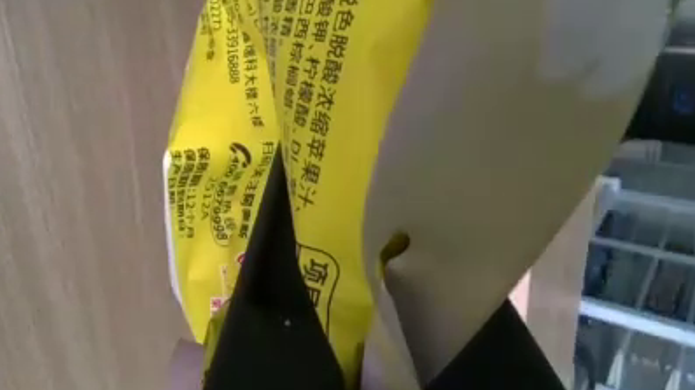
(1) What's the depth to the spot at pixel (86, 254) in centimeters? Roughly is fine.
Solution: Close to 41 centimetres.
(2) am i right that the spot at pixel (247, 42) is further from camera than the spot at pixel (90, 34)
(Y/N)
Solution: N
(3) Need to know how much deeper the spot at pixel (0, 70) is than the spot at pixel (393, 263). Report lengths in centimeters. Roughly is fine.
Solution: 26 centimetres behind.
